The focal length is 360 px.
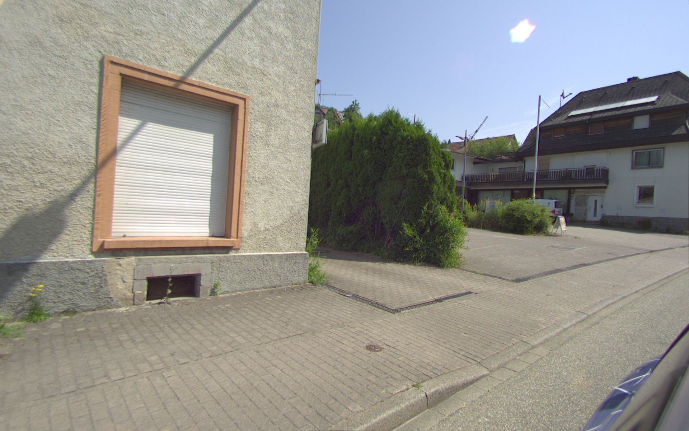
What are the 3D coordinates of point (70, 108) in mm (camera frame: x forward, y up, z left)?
(4026, 1115, 3042)

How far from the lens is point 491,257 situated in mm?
9707

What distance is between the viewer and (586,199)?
3010 centimetres

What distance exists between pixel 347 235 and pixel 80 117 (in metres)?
7.03

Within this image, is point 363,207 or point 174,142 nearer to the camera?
point 174,142

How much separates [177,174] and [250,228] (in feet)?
4.27

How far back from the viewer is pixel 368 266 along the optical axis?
25.7ft

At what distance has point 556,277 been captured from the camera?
25.4 feet

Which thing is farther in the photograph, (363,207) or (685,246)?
(685,246)

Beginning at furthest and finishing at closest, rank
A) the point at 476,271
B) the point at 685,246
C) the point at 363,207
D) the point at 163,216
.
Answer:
the point at 685,246, the point at 363,207, the point at 476,271, the point at 163,216

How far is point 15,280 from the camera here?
372cm

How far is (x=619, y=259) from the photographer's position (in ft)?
35.8

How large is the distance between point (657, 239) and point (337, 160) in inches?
742

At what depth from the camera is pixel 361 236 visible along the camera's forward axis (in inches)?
401

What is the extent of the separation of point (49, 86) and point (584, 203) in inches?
1400

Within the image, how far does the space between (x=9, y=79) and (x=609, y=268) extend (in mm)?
12065

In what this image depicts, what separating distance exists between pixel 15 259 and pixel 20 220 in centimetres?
39

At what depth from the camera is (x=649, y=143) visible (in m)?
26.8

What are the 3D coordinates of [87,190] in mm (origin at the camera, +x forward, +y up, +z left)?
(4140, 230, 2935)

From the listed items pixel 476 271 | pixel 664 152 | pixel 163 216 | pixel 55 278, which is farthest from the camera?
pixel 664 152

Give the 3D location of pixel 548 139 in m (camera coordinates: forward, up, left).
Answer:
(33.54, 6.53, -19.66)

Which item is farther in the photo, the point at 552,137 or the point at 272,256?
the point at 552,137

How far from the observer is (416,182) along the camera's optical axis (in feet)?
29.2
